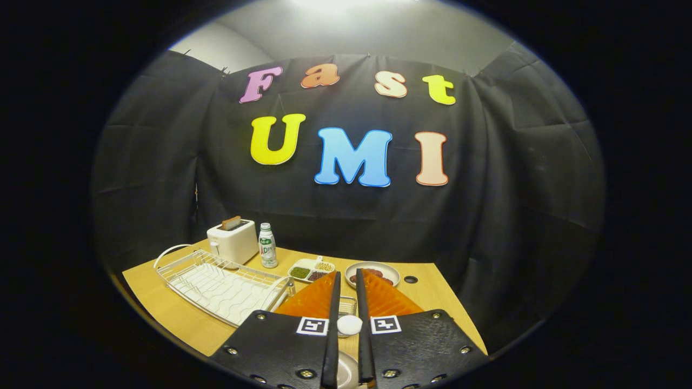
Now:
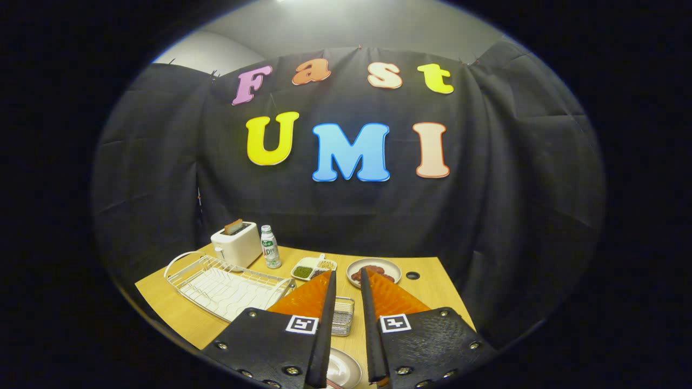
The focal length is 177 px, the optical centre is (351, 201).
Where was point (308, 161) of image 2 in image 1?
[312, 163]
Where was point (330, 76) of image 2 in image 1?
[338, 82]
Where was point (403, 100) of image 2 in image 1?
[406, 109]
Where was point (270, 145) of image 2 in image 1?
[274, 145]
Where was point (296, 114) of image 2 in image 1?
[303, 117]
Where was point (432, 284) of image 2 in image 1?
[431, 289]
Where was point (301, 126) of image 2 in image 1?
[307, 128]
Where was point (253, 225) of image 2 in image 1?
[251, 222]
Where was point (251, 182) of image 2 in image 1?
[251, 180]
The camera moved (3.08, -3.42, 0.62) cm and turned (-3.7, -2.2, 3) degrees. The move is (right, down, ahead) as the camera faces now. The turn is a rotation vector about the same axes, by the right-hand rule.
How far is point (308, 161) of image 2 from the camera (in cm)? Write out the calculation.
Match in image 1: (312, 163)
Lens distortion: too large to triangulate
Depth ~ 78.3 cm
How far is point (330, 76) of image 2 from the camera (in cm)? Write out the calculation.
Match in image 1: (338, 82)
Lens distortion: too large to triangulate
Depth ~ 69.3 cm
